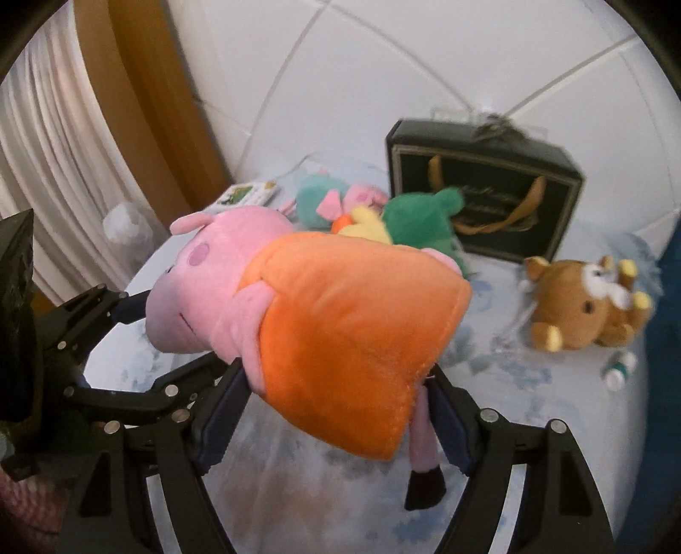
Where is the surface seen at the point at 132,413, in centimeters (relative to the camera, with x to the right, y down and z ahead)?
(-8.3, 5.1, 7.5)

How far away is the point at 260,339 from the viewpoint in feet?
0.304

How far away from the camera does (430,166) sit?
0.936 feet

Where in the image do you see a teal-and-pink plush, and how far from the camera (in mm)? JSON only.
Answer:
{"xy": [327, 200], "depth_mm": 404}

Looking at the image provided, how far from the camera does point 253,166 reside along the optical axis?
0.683 metres

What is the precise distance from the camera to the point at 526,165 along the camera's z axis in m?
0.223

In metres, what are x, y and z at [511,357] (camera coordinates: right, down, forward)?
(0.212, 0.082, 0.256)

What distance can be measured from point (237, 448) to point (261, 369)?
0.786ft

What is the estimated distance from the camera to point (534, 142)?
24.7 centimetres

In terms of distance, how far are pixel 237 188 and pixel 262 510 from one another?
0.662 m

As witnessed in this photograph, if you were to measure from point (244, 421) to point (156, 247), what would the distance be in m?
1.217

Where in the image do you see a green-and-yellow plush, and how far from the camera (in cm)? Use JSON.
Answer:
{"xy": [408, 217], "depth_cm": 28.9}

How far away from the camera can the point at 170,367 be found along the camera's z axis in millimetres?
338

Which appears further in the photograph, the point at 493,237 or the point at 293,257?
the point at 493,237

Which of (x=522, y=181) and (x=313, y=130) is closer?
(x=522, y=181)

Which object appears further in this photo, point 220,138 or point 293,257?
point 220,138

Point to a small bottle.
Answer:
(617, 366)

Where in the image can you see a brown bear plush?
[582,302]

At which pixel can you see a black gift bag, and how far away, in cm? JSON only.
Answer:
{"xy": [485, 188], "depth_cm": 27.5}

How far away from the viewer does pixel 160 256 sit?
54.8cm

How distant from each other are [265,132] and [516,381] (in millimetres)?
726

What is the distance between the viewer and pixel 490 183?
26.6cm
